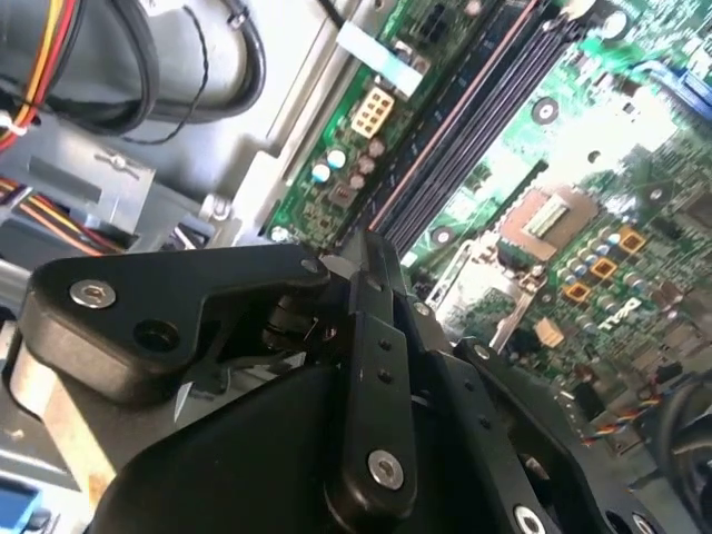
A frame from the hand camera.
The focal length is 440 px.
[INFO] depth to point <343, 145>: 0.20 m
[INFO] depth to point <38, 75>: 0.14 m
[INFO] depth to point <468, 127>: 0.19 m
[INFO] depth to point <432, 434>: 0.08 m
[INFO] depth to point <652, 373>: 0.26 m
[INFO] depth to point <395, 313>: 0.12 m
